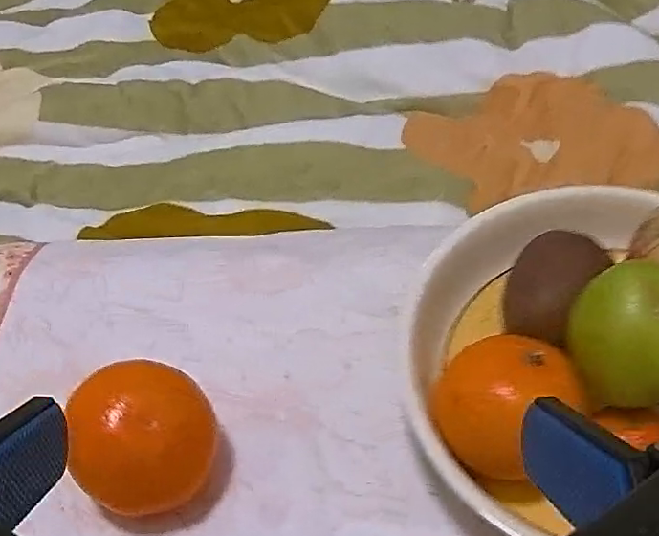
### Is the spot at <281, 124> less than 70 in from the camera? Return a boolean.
true

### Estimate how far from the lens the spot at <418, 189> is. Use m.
~0.674 m

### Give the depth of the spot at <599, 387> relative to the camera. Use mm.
~246 mm

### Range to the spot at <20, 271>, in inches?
~15.0 in

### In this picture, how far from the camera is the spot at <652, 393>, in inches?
~9.4 in

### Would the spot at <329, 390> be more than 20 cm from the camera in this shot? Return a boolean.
true

